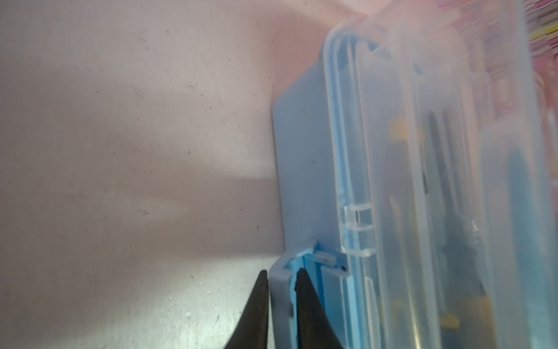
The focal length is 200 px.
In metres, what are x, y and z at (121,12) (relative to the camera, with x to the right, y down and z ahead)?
(-0.090, -0.084, 0.110)

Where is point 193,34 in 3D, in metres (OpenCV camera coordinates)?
(-0.058, -0.085, 0.130)

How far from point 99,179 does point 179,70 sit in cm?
7.4

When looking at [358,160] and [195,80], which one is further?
[195,80]

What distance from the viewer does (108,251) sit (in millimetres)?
100

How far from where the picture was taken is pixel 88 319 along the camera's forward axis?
0.311ft

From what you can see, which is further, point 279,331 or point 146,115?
point 146,115

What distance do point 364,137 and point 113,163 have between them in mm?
128

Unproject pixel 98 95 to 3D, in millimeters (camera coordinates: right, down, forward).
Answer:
(-96, -37, 102)

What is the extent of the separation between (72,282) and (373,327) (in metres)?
0.141

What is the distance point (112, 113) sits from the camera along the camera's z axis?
0.104m

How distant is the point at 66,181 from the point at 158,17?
100 millimetres

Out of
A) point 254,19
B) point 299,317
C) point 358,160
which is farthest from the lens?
point 254,19

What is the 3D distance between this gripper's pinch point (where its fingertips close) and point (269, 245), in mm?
56

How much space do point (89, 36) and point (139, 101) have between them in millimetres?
36

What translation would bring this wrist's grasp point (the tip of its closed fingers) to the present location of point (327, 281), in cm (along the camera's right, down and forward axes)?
(2.4, -0.1, 0.0)

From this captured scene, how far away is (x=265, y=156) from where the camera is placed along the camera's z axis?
0.152 meters

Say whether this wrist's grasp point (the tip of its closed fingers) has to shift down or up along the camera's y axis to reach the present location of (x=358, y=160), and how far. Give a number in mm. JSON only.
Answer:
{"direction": "up", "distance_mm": 55}

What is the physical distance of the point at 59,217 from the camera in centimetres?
9.2

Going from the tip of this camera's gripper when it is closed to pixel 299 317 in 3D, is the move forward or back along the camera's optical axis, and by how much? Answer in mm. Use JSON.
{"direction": "back", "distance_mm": 27}

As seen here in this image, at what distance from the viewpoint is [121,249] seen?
4.07 inches

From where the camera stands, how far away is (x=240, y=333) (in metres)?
0.062

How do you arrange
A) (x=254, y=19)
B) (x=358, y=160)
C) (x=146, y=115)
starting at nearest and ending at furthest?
(x=358, y=160) < (x=146, y=115) < (x=254, y=19)

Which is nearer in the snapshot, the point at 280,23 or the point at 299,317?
the point at 299,317

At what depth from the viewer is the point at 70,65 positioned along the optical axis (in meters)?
0.097

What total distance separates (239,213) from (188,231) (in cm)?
3.4

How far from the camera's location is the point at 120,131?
106 millimetres
